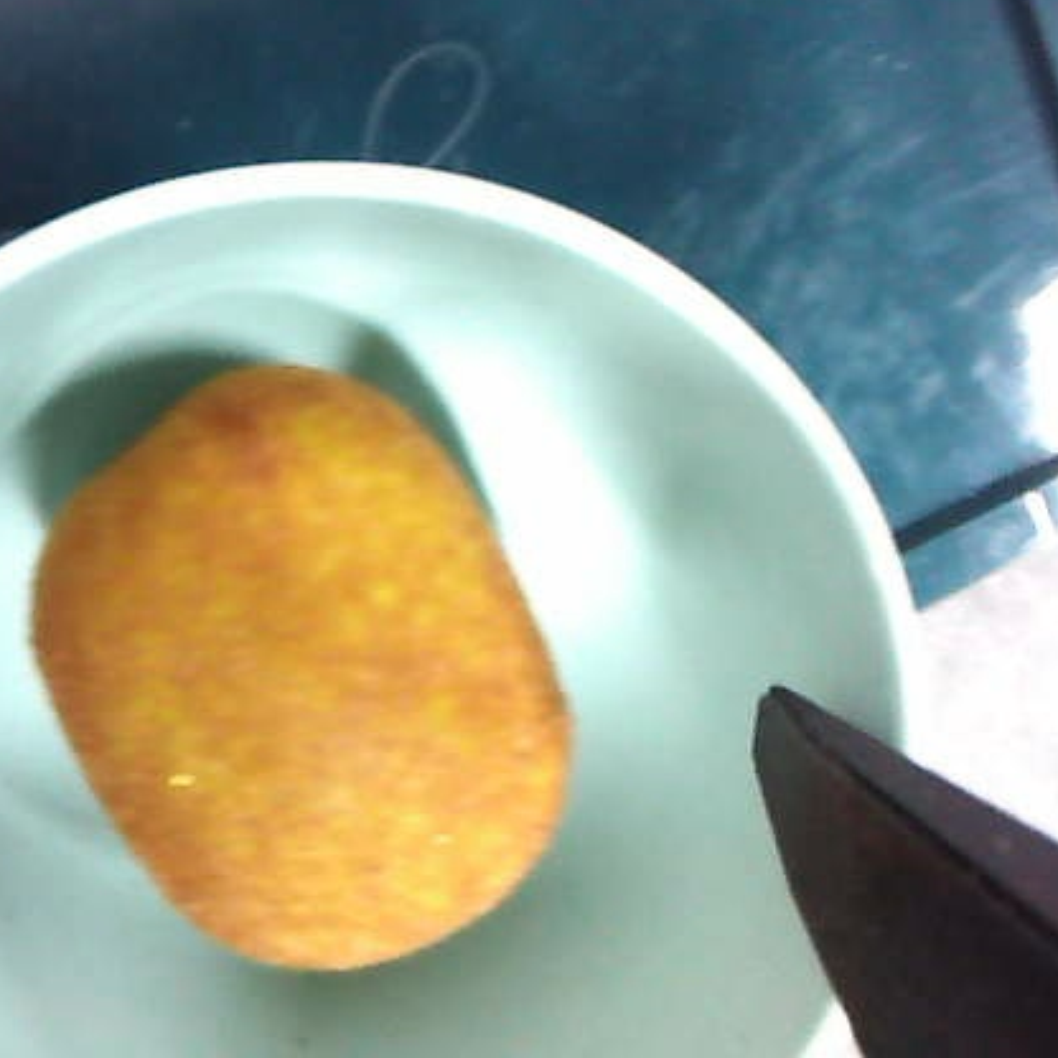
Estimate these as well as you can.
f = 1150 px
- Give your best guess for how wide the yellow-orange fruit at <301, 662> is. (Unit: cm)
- ~5.4 centimeters
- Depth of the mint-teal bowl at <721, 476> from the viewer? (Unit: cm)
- ~13.5 centimeters
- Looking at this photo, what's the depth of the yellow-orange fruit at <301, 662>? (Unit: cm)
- ~12.3 centimeters
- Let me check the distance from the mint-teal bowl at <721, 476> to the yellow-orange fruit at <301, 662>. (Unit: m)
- ~0.053 meters
